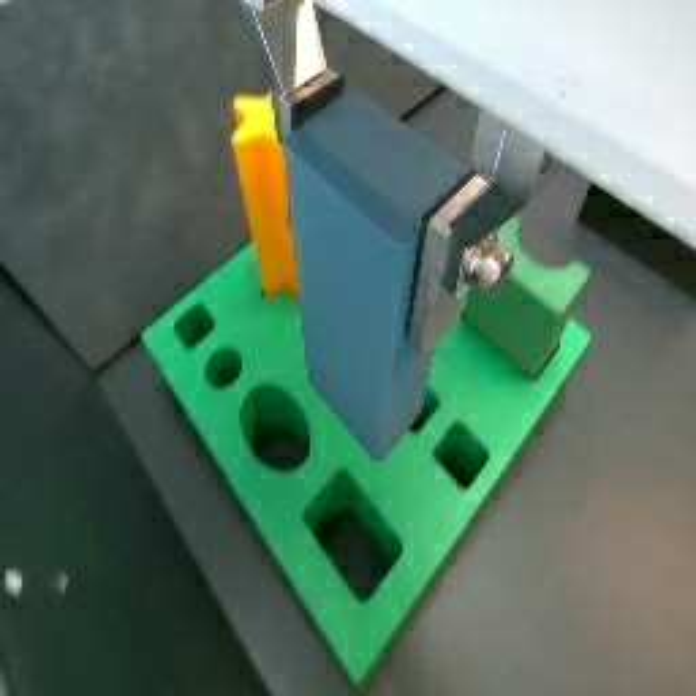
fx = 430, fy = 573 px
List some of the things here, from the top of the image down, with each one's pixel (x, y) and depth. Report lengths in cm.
- green block: [528, 316], 25.8 cm
- green board with holes: [360, 542], 28.7 cm

